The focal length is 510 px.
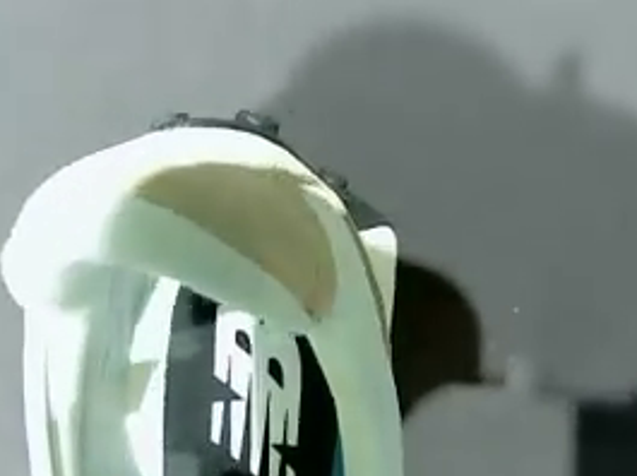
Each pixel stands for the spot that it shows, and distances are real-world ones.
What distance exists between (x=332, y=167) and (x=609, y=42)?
0.133m

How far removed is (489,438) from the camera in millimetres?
171

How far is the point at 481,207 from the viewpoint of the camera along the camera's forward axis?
0.176 meters

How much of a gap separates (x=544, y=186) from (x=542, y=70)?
0.153 feet

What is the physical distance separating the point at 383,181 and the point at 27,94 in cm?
14.8

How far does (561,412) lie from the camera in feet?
0.562

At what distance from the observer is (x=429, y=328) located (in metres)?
0.174

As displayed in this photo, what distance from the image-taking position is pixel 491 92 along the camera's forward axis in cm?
17.9

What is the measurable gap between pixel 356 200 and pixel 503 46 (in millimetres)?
86

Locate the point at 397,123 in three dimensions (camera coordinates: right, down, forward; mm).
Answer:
(28, -42, 179)

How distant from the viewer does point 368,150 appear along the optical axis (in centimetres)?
17.9

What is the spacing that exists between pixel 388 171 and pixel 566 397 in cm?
10.7

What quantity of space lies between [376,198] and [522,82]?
2.96 inches

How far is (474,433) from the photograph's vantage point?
0.563ft

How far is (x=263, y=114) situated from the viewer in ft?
0.592

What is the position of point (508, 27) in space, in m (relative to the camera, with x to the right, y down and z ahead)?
(0.075, -0.086, 0.180)

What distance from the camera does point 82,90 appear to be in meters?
0.183

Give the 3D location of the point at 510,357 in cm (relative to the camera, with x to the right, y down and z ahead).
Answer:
(7.1, 4.1, 17.3)
